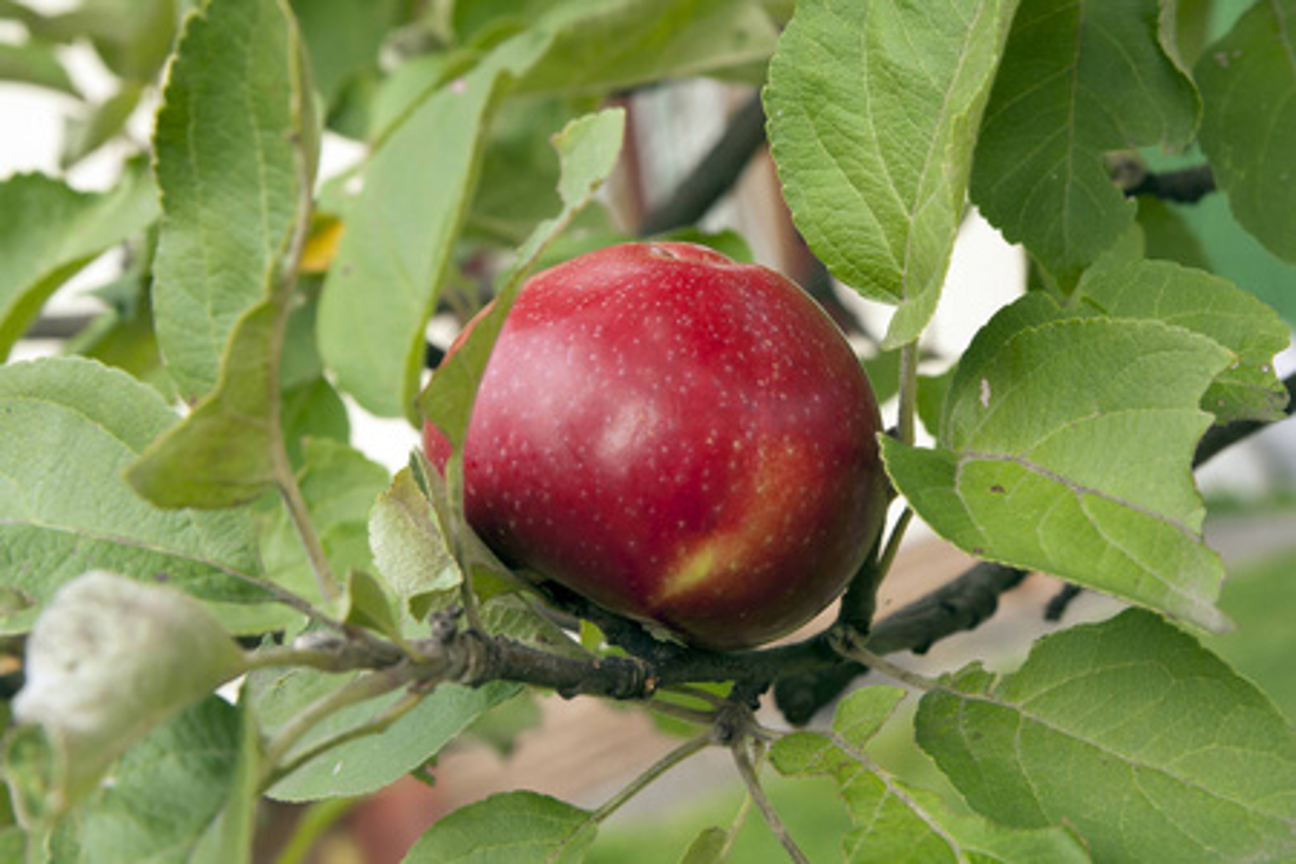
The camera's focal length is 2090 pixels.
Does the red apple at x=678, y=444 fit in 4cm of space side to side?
no

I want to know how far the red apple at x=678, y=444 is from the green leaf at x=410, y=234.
The distance is about 6.2cm.

